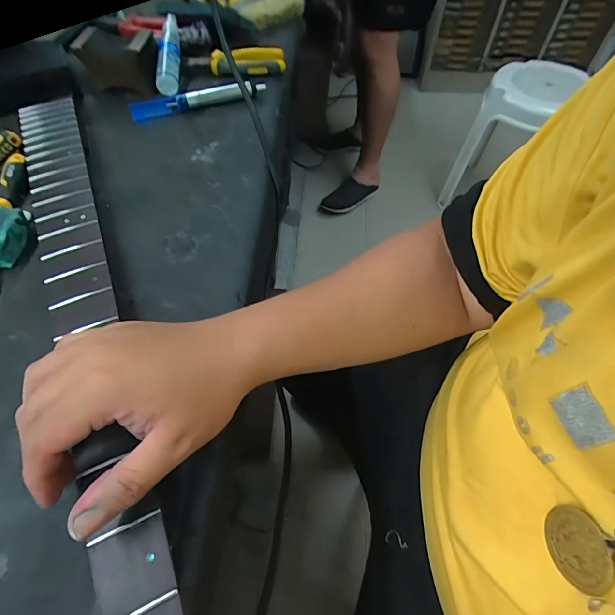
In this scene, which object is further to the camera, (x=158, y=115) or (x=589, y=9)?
(x=589, y=9)

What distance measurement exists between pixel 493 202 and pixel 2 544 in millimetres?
409

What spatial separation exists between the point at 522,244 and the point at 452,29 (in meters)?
2.053

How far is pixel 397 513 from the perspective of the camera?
1.620 ft

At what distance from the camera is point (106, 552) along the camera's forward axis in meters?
0.221

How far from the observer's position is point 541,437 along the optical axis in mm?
242

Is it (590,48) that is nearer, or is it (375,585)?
(375,585)

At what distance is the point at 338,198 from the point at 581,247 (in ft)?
4.209

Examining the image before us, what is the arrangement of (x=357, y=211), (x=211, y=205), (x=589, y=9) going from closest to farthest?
(x=211, y=205) < (x=357, y=211) < (x=589, y=9)

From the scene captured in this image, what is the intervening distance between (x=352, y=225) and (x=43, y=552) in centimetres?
145.8

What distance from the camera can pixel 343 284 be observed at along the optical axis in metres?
0.315

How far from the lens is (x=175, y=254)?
363mm

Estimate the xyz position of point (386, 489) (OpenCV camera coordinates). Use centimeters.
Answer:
(10.4, 24.0, 50.1)

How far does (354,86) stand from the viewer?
201.7 cm

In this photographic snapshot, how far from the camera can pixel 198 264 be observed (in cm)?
35.8

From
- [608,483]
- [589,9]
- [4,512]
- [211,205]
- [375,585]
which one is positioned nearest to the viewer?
[608,483]

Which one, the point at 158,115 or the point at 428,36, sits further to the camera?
the point at 428,36

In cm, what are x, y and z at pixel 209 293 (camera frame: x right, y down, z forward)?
(-8.8, -1.3, 34.1)

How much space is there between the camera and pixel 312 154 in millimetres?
1632

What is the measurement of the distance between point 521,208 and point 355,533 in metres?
0.895

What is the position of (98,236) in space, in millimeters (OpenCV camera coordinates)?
(-193, -66, 350)

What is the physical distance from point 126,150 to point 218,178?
0.128 meters

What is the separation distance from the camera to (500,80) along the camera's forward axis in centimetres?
115.3
